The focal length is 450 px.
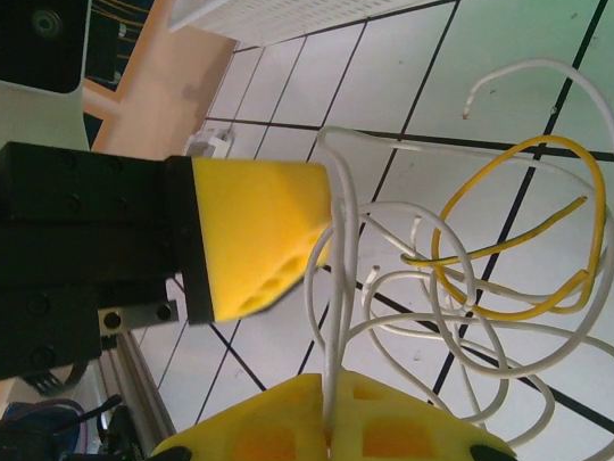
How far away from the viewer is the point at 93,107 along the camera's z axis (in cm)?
63.0

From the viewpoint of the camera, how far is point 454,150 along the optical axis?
25.0 cm

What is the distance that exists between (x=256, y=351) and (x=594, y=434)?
239 millimetres

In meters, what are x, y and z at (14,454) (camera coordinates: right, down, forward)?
(-0.239, 0.183, 0.367)

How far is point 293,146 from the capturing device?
15.99 inches

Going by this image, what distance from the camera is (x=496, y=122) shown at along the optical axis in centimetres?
23.8

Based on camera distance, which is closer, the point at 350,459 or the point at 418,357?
the point at 350,459

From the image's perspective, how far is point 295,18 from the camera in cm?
40.5

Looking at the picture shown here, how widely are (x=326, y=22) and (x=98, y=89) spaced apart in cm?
38.2

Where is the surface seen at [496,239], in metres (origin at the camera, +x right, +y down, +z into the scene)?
(0.092, 0.004, 0.216)

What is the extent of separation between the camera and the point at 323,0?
0.345m

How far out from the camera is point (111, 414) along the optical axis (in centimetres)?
49.8

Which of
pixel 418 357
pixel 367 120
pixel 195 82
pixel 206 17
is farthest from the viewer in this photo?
pixel 195 82

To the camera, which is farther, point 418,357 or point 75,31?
point 418,357

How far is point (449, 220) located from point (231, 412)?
19.4 centimetres

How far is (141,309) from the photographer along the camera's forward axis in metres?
0.164

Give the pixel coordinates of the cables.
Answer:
(459, 286)

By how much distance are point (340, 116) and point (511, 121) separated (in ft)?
0.510
